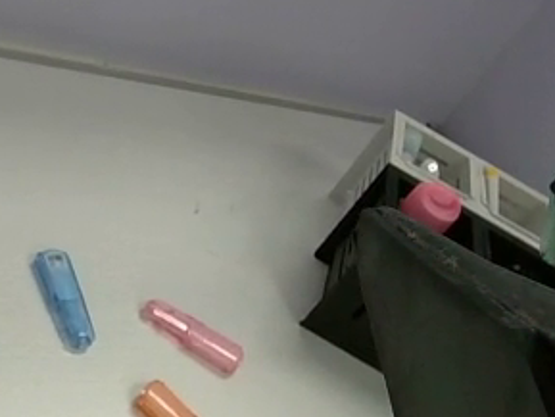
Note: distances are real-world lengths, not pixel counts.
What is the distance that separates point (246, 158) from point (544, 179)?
1.406 ft

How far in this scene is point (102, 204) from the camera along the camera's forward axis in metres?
0.654

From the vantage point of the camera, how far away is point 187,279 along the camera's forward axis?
2.117 feet

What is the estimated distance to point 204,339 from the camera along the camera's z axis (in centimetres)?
59.4

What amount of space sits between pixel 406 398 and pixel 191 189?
0.614 m

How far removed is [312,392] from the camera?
0.634 metres

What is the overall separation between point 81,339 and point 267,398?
15.7cm

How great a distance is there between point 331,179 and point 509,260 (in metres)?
0.240

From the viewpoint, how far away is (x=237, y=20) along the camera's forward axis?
2.827 ft

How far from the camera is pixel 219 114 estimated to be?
0.861 metres

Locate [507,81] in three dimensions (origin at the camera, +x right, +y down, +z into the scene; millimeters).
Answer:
(315, -177, 1086)

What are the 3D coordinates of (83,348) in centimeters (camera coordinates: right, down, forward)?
(-14.0, 10.1, 53.8)

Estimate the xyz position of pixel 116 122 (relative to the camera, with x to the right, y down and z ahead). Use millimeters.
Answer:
(-164, -87, 746)

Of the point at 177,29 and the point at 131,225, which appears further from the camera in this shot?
the point at 177,29

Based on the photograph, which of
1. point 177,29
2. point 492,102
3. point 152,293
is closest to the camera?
point 152,293

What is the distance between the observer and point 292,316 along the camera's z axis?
0.688 metres

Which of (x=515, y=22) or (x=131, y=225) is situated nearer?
(x=131, y=225)

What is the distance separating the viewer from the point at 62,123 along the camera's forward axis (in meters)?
0.699

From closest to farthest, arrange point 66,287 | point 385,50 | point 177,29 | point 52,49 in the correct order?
point 66,287, point 52,49, point 177,29, point 385,50

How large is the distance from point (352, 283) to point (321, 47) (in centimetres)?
39.9

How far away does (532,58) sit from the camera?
105.5cm

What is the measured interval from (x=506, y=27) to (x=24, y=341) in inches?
31.56
